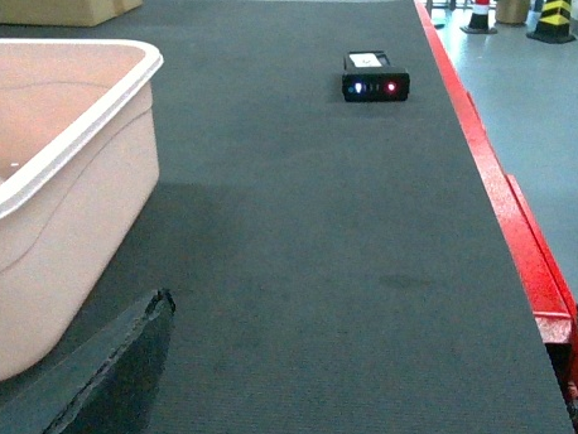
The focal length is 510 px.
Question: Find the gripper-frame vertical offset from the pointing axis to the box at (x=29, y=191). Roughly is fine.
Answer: 7 cm down

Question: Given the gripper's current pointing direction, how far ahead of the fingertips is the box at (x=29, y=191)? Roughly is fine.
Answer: Around 16 cm

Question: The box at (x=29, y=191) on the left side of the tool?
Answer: Yes

